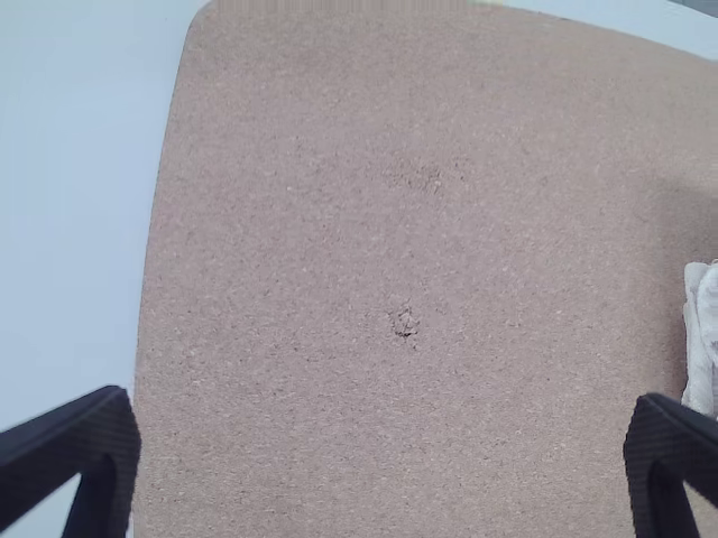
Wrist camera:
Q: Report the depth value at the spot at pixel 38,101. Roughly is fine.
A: 277 mm
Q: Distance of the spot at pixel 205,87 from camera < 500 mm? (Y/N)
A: Y
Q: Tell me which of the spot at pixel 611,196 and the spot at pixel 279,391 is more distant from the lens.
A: the spot at pixel 611,196
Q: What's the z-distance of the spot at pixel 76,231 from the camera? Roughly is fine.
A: 266 mm
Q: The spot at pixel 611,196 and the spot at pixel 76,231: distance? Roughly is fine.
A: 273 mm
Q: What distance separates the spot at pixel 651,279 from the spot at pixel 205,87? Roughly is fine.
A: 250 mm
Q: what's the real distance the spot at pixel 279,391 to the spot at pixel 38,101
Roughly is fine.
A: 209 mm
